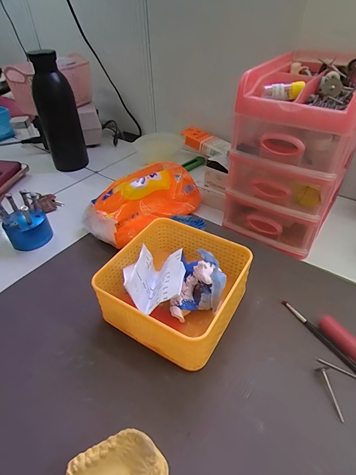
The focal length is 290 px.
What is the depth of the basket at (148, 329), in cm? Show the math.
Edge pixels: (97, 271), (219, 340)
True size ≈ 15.6 cm
Apparent size = √((219 - 97)² + (340 - 271)²) = 140 px
Depth = focal length · true size / apparent size = 290 · 15.6 / 140 = 32.3 cm
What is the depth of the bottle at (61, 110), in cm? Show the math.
Edge pixels: (39, 50), (74, 171)
True size ≈ 24.6 cm
Apparent size = √((74 - 39)² + (171 - 50)²) = 126 px
Depth = focal length · true size / apparent size = 290 · 24.6 / 126 = 56.6 cm
